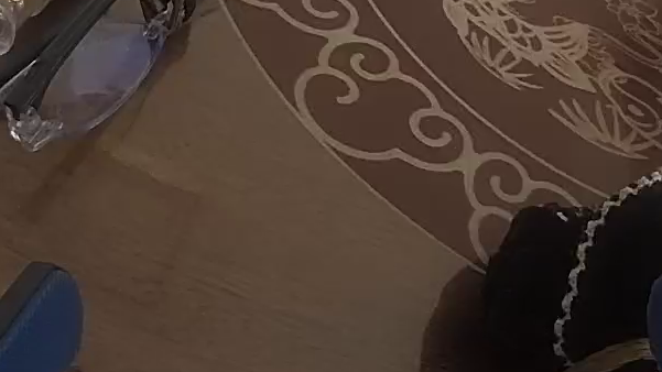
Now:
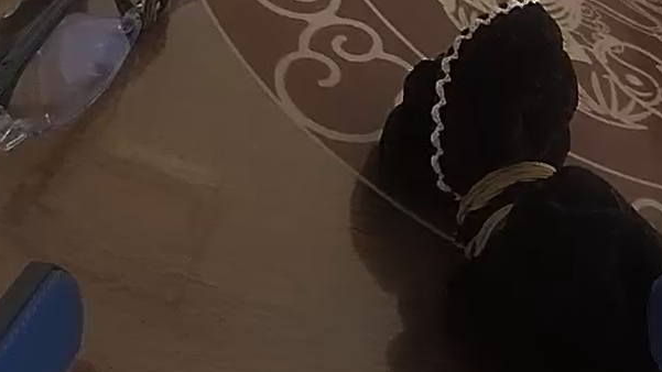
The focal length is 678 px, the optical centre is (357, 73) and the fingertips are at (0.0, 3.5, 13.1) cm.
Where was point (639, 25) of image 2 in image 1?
[641, 57]
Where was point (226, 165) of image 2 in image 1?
[247, 176]
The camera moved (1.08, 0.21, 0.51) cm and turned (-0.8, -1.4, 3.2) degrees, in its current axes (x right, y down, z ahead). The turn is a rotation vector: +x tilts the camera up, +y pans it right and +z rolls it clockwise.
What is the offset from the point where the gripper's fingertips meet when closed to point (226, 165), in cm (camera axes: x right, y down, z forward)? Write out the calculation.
Match in image 1: (247, 176)
Lens distortion: small
With the camera's turn undone = (247, 176) rotated by (0.8, 1.4, -3.2) degrees = (270, 171)
Disparity in x = 270 − 226 = 44 px
Pixels from centre = 270 − 357 = -87 px
Depth = (focal length × move right − pixels from centre × move ahead) / disparity = (678 × 1.08 − (-87) × 0.51) / 44 = (732.24 − (-44.37)) / 44 = 776.61 / 44 = 17.7 cm
Right of the camera ≈ -3.5 cm
Down from the camera ≈ 2.5 cm
From the fingertips = (right, down, depth) − fingertips = (-3.5, 2.5, 17.7) − (0.0, 3.5, 13.1) = (-3.5, -1.0, 4.6) cm
Would the fingertips close on that exact spot? no
